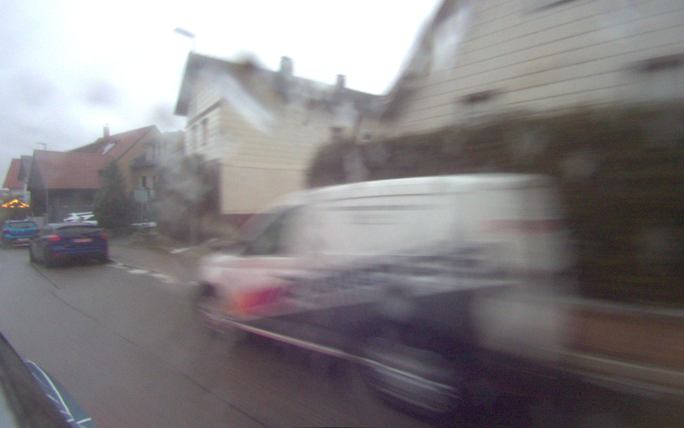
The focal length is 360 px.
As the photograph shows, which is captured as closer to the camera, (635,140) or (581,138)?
(635,140)

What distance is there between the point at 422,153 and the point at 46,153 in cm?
3843

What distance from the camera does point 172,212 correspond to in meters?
14.4

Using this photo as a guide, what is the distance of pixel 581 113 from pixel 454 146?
1.79 metres

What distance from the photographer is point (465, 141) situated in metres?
5.92

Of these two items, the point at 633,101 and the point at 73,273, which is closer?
the point at 633,101

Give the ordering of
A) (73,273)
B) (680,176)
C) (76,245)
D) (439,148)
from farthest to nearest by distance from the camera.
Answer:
(76,245)
(73,273)
(439,148)
(680,176)

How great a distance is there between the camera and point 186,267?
35.3 ft

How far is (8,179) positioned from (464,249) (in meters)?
95.7

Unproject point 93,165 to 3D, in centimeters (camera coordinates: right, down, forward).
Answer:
(-2590, -486, 3787)

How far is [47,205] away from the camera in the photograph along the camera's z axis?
38.5 meters

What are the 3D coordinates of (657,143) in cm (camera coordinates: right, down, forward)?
(380, -79, 421)

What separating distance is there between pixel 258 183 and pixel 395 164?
33.0ft

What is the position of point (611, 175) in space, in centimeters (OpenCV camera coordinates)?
(344, -45, 445)

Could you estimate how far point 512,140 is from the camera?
5400 millimetres

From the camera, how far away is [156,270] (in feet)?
35.3

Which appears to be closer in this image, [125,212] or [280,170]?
[280,170]

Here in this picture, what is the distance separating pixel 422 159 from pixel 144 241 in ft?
52.3

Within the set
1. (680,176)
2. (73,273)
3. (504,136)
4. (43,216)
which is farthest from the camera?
(43,216)

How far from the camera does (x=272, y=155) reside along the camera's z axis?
16.4 metres

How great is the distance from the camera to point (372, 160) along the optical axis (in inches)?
295

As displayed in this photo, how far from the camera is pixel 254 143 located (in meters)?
15.9

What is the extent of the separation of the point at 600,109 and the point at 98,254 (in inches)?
554
